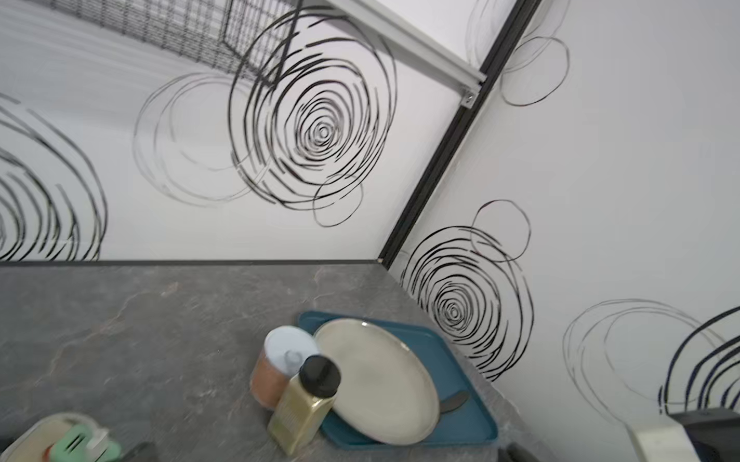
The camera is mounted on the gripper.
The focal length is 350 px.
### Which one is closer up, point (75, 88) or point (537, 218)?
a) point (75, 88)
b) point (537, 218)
a) point (75, 88)

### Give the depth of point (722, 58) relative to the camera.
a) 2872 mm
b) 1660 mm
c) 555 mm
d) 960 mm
c) 555 mm

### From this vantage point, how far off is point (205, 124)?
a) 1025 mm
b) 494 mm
b) 494 mm

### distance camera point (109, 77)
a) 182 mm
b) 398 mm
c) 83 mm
b) 398 mm

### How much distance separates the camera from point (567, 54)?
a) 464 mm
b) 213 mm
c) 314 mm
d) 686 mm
d) 686 mm

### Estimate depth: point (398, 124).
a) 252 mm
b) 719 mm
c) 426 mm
b) 719 mm

